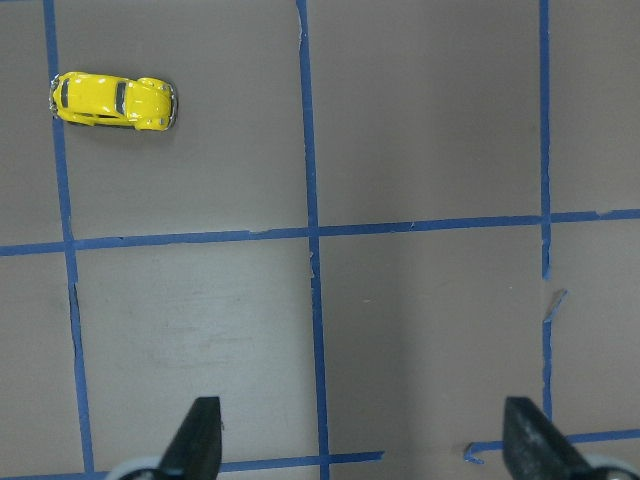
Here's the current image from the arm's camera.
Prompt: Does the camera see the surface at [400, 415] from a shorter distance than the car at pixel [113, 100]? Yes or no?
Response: No

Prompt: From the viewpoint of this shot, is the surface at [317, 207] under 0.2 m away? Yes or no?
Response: No

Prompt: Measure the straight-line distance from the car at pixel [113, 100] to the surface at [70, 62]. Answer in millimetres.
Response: About 73 mm, straight-line.

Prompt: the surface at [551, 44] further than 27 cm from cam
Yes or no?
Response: Yes

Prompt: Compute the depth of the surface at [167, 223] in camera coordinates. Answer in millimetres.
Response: The camera is 463 mm from the surface at [167, 223].

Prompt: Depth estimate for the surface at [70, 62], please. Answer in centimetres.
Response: The camera is 44.9 cm from the surface at [70, 62].

